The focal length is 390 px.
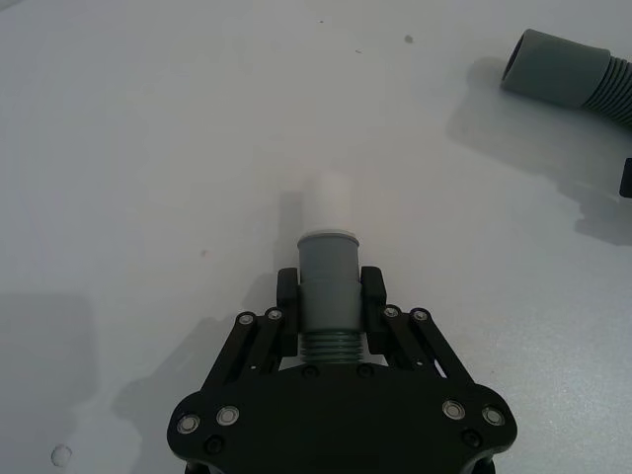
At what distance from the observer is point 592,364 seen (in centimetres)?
16.0

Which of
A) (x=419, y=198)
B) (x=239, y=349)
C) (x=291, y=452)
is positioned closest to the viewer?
(x=291, y=452)

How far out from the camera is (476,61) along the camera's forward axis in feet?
0.663

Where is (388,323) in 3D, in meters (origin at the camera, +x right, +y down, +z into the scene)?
(0.026, 0.030, 0.136)

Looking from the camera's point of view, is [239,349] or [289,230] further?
[289,230]

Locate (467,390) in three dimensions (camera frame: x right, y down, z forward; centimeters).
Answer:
(3.9, 3.9, 10.0)

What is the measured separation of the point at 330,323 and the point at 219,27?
17.4 centimetres

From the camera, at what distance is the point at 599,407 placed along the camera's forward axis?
0.154 meters

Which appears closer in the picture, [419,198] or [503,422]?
[503,422]

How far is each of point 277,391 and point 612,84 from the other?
195mm

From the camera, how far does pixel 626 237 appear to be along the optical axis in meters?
0.177

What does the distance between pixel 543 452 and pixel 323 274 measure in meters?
0.109

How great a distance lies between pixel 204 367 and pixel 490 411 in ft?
0.369

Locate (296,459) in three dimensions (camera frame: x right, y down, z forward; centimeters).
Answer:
(-0.4, 4.8, 8.4)

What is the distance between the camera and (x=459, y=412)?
94 mm

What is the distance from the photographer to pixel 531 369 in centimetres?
15.7

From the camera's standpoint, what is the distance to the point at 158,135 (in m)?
0.193

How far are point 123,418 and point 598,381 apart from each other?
0.195m

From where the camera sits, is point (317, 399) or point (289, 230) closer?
point (317, 399)

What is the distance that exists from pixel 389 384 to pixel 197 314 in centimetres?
9.7

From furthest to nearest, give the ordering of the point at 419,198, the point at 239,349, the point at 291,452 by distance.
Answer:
the point at 419,198
the point at 239,349
the point at 291,452

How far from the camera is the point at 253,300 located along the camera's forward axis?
17.0 cm

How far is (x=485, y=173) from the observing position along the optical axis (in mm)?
183
